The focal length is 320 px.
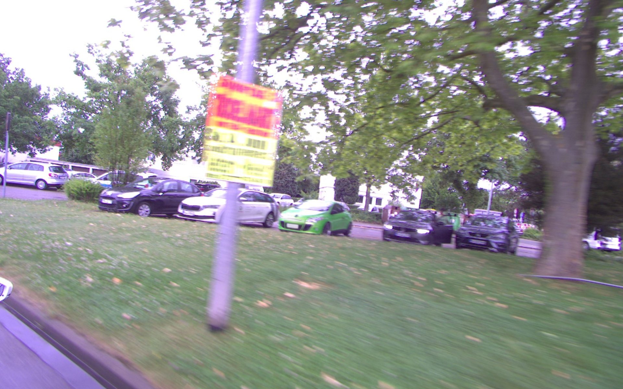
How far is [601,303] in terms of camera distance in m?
4.58

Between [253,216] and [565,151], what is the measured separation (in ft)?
31.2

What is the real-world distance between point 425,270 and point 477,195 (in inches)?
1037

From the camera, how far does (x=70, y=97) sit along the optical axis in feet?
76.6

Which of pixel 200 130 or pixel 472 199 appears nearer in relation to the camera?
pixel 200 130

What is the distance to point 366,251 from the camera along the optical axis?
6628 mm

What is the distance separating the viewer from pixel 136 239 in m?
6.10

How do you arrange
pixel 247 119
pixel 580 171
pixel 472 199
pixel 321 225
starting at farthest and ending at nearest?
pixel 472 199, pixel 321 225, pixel 580 171, pixel 247 119

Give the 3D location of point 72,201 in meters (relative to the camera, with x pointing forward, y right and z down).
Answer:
(12.67, -9.50, -0.06)

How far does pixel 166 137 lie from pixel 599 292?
83.6 ft

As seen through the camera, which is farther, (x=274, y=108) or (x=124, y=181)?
(x=124, y=181)

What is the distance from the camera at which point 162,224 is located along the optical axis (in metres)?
8.51

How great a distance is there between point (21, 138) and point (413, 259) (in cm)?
3728

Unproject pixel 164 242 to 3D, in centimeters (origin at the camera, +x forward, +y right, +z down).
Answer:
(593, -275, 70)

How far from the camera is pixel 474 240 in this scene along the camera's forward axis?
11.5 metres

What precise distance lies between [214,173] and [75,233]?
5.08m

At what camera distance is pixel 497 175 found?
2473 centimetres

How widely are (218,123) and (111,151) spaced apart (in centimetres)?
1270

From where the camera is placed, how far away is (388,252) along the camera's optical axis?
6.97 m

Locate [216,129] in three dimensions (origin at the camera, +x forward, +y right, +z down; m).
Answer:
(2.69, -0.81, -0.60)

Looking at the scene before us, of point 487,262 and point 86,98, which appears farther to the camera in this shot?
point 86,98

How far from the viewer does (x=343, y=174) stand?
11844 millimetres

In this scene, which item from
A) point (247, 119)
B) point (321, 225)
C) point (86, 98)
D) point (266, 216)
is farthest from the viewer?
point (86, 98)
